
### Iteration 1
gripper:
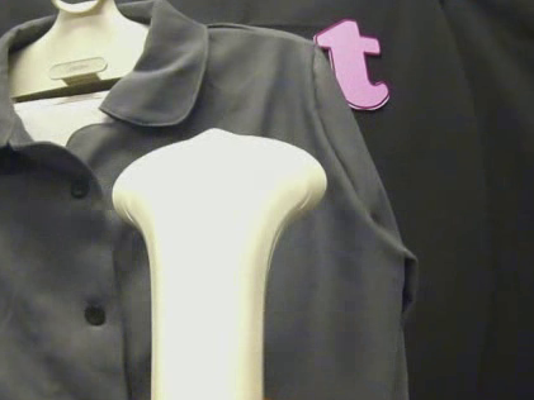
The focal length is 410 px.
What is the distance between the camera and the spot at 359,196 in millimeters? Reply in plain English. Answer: From the viewpoint of this photo, the spot at 359,196 is 274 millimetres away.
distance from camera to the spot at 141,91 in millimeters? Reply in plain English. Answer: The distance from the camera to the spot at 141,91 is 277 millimetres.
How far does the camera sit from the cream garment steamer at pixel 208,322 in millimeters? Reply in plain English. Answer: The distance between the lens and the cream garment steamer at pixel 208,322 is 117 millimetres.

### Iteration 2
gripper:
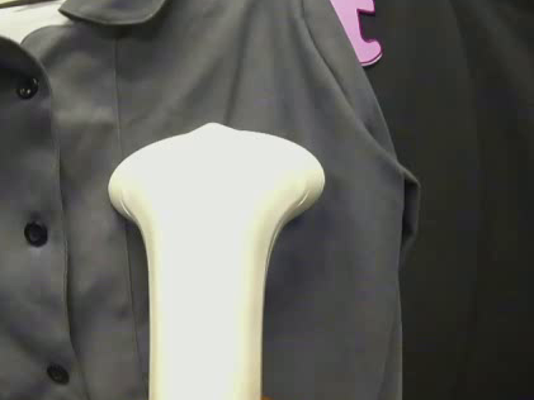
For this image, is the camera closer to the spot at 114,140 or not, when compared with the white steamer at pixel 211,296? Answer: no
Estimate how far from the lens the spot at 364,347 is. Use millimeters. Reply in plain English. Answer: The spot at 364,347 is at a depth of 214 millimetres.
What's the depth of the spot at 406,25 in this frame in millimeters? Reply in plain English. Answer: In camera coordinates, the spot at 406,25 has a depth of 983 millimetres.
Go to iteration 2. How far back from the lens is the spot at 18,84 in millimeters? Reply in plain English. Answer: The spot at 18,84 is at a depth of 195 millimetres.
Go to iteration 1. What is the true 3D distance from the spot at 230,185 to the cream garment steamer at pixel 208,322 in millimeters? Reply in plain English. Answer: A string stretched from the spot at 230,185 to the cream garment steamer at pixel 208,322 would measure 56 millimetres.
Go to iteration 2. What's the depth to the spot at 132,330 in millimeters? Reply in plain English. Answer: As far as I can tell, the spot at 132,330 is 207 millimetres from the camera.
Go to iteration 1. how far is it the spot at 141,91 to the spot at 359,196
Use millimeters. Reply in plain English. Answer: The segment joining the spot at 141,91 and the spot at 359,196 has a length of 175 millimetres.
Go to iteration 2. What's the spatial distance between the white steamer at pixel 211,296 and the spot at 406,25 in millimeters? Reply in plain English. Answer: A straight line from the white steamer at pixel 211,296 to the spot at 406,25 would be 1121 millimetres long.
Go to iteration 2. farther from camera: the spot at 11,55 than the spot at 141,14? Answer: no
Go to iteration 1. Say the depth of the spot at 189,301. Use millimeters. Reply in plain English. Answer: From the lens, the spot at 189,301 is about 121 millimetres away.
